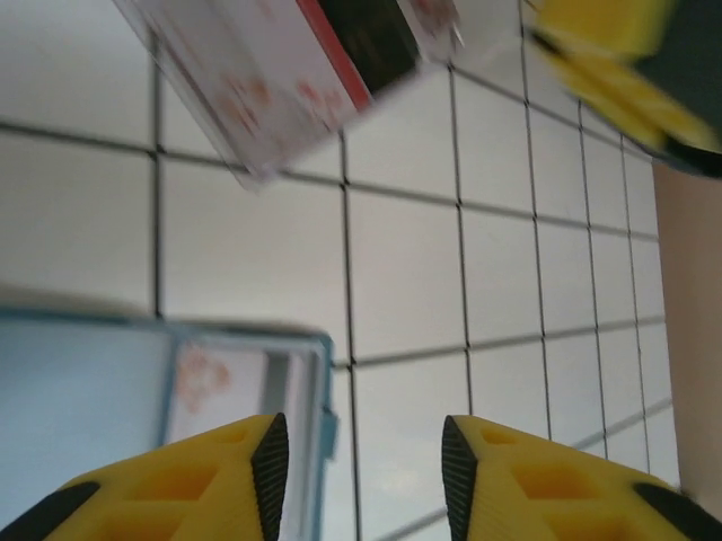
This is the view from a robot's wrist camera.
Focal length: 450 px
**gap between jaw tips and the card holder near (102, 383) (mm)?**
125 mm.

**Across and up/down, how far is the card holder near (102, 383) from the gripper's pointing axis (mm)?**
Left 100 mm; down 41 mm.

